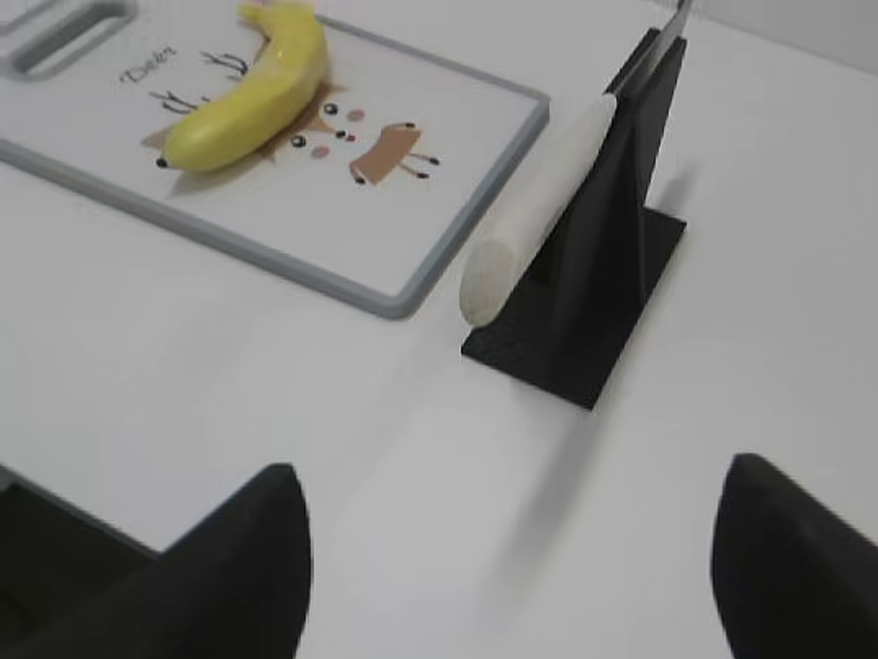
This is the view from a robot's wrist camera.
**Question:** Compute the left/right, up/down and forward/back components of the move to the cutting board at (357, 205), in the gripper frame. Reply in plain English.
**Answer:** Shift 8.9 centimeters to the left, 4.1 centimeters down and 37.6 centimeters forward.

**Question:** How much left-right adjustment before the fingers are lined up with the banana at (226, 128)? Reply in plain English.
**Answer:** Probably 16.4 centimeters to the left.

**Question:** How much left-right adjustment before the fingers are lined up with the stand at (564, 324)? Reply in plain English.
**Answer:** Probably 2.9 centimeters to the right.

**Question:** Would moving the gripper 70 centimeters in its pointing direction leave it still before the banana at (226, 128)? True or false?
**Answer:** false

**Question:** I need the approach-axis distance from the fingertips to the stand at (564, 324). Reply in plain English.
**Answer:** Close to 28.0 centimeters.

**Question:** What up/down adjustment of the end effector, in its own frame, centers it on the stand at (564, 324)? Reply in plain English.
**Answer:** The gripper's vertical error to the stand at (564, 324), expressed in its own frame, is 8.0 centimeters down.

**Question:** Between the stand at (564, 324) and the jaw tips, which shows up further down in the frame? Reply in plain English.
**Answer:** The jaw tips are further down in the frame.

